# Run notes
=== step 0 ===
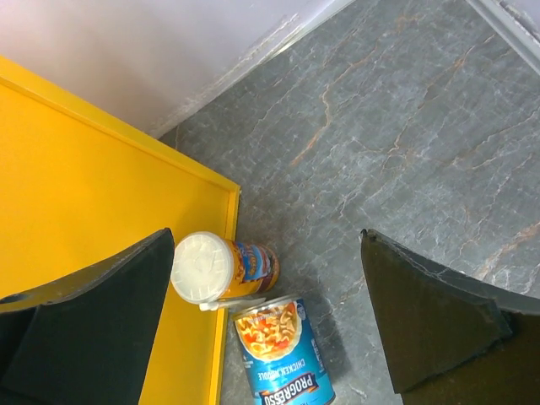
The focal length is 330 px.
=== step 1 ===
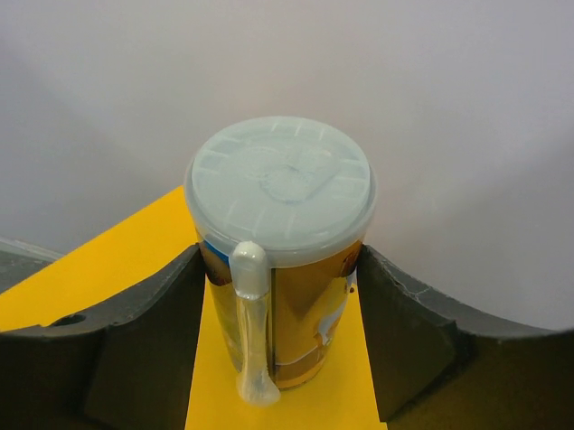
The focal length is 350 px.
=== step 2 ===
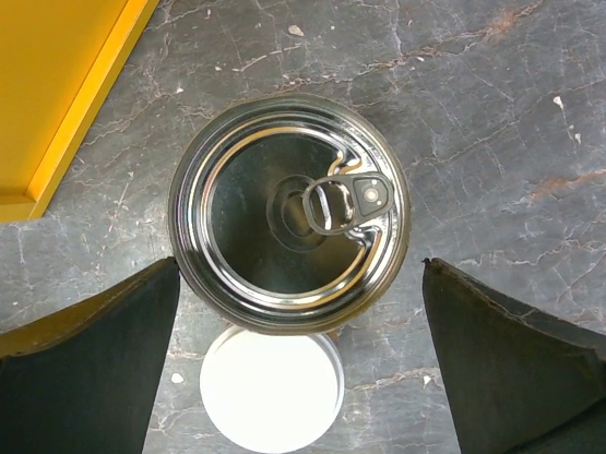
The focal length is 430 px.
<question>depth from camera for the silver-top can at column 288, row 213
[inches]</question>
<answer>5.9</answer>
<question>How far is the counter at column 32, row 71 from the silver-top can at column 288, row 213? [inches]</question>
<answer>5.7</answer>
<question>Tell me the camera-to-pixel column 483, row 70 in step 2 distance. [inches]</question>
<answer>9.8</answer>
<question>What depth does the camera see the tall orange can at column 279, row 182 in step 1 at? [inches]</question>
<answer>4.7</answer>
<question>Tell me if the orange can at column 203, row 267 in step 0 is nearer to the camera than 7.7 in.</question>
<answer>no</answer>
